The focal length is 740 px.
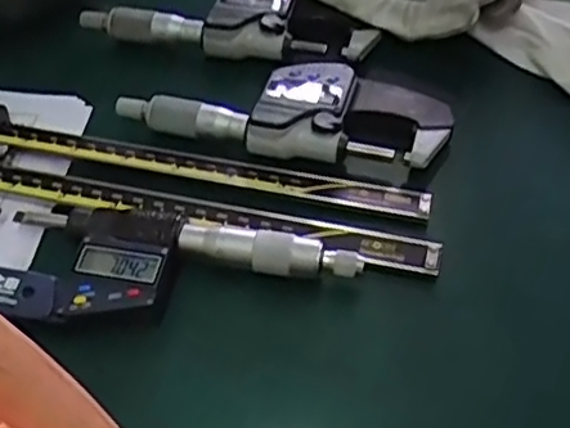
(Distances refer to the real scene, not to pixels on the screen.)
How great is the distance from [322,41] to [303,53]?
12mm

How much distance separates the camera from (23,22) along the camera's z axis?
420 mm

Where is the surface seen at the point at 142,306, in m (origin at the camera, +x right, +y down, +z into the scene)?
(-0.056, 0.036, 0.290)

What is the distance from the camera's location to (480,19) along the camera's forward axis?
38.7 centimetres

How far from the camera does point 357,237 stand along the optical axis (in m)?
0.32

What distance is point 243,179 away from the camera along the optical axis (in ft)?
1.12

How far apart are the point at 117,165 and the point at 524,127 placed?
0.702 feet

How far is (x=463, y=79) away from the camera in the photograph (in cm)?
40.3

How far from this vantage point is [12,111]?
14.93 inches

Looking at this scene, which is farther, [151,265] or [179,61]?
[179,61]

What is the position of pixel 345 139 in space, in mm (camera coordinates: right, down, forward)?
(28, -34, 343)

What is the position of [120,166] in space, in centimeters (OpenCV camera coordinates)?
(-7.7, -2.2, 34.6)

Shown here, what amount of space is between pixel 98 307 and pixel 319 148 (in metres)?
0.12

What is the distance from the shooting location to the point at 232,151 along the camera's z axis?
0.35m

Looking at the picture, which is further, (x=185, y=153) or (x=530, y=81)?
(x=530, y=81)

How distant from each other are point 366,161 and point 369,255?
0.05 m

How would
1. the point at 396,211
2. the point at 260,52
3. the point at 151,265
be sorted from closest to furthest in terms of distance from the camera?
the point at 151,265, the point at 396,211, the point at 260,52

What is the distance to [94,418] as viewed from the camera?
0.20 m

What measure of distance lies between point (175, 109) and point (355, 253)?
0.11m

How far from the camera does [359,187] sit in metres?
0.34

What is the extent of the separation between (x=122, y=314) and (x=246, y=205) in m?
0.07

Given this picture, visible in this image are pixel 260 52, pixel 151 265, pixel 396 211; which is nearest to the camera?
pixel 151 265

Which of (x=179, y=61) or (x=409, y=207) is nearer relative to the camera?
(x=409, y=207)
